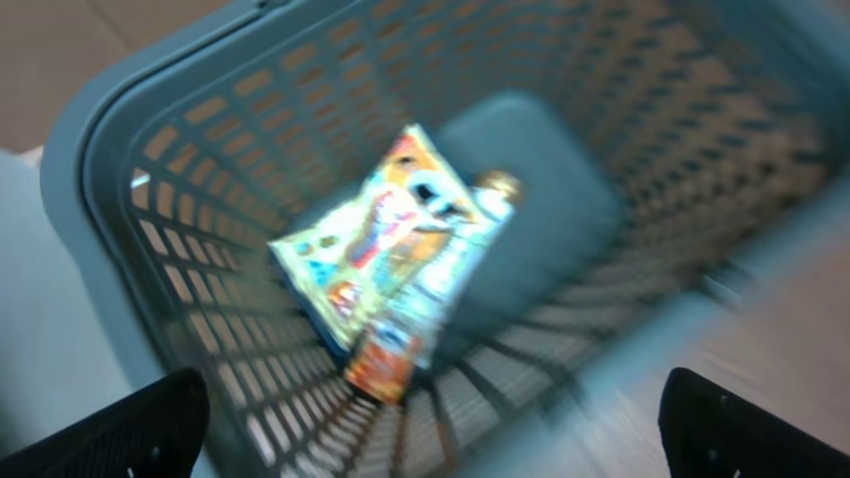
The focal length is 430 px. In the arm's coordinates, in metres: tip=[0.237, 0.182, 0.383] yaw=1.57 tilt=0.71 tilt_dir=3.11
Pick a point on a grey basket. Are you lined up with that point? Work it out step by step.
Grey basket: at (654, 105)
Spot straight below the gripper: (417, 360)
Error right in the image ≈ 0.202 m
Error up in the image ≈ 0.216 m
Image right, in the arm's axes = (cos(yaw), sin(yaw)) = (cos(1.57), sin(1.57)) = (0.001, 1.000)
Image up, in the arm's axes = (-sin(yaw), cos(yaw)) = (-1.000, 0.001)
Move = error right × image right + error up × image up = 0.202 × (0.001, 1.000) + 0.216 × (-1.000, 0.001) = (-0.216, 0.202) m
Goal = tip + move = (0.237, 0.182) + (-0.216, 0.202) = (0.021, 0.384) m
Length of the move = √((-0.216)² + 0.202²) = 0.296 m
Lined up (within 0.02 m)? 0.296 ≥ 0.02, so no
